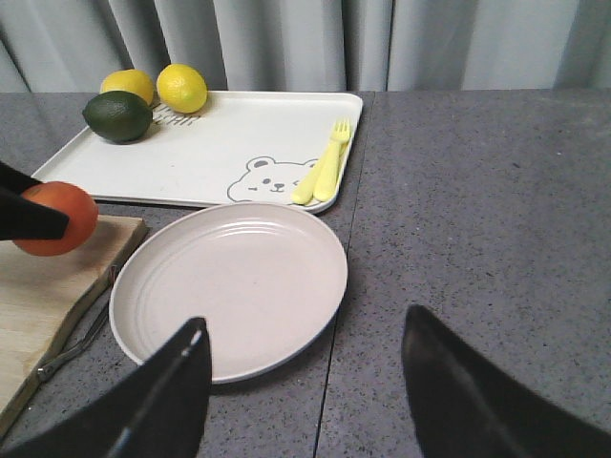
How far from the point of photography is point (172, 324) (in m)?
0.394

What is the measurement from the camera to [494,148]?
0.553 meters

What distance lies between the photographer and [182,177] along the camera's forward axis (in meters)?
0.562

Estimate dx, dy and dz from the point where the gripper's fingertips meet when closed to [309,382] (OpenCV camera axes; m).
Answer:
(0.002, 0.087, 0.226)

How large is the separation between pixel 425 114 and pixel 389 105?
0.182 feet

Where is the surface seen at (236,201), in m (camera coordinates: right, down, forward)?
(-0.073, -0.018, 0.516)

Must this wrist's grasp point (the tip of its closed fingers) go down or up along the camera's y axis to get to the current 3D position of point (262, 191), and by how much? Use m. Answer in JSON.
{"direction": "up", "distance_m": 0.062}

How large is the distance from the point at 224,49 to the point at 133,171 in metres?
0.252

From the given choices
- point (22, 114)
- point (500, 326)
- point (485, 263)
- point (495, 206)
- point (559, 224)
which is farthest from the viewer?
point (22, 114)

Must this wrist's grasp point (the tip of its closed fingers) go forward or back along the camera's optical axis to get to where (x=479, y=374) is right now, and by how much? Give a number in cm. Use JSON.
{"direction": "back", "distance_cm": 3.5}

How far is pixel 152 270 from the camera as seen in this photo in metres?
0.432

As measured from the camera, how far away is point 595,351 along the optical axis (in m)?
0.339

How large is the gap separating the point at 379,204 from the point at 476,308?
0.510 feet

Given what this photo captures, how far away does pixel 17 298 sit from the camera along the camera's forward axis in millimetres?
415

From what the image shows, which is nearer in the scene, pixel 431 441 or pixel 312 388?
pixel 431 441

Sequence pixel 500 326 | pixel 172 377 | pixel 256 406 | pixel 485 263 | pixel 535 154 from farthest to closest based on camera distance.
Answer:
pixel 535 154, pixel 485 263, pixel 500 326, pixel 256 406, pixel 172 377

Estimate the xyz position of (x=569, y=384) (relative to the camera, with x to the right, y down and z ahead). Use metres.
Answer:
(0.182, 0.113, 0.323)

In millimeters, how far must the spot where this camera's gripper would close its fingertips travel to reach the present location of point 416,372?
26

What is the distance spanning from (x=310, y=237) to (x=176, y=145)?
0.277 m

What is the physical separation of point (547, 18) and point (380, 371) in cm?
51.9

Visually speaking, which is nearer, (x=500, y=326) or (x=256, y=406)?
(x=256, y=406)

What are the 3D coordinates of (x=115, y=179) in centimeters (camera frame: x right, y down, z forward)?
(-22.7, -4.6, 57.2)

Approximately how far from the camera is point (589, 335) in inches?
13.78

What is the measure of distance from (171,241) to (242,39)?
376 millimetres

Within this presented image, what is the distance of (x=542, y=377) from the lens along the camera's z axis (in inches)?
12.92

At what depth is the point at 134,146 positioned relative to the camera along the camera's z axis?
2.075ft

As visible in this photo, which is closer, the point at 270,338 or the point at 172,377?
the point at 172,377
